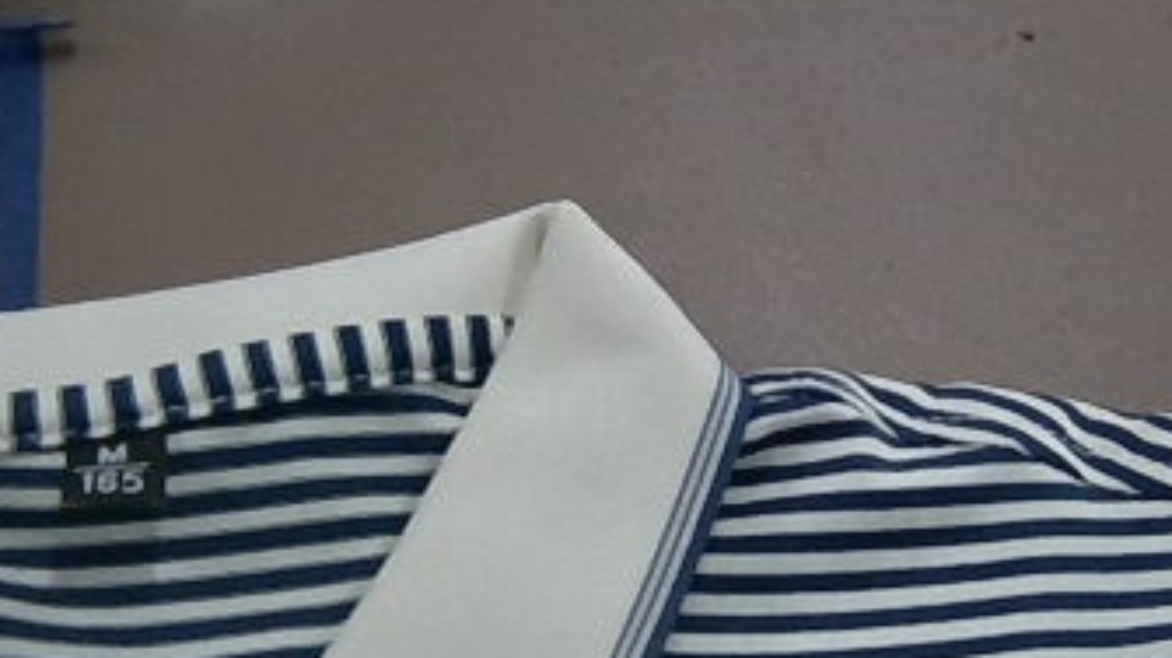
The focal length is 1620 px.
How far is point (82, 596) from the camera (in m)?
0.23
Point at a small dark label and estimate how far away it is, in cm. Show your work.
Pixel: (113, 477)
Endpoints: (64, 472), (166, 472)
Size in the image = 166 - 64 = 102 px
Physical size: about 1.4 cm
Distance from the camera = focal length * physical size / size in the image = 1620 * 1.4 / 102 = 22.2 cm
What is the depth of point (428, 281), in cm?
25.7
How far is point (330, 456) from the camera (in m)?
0.24
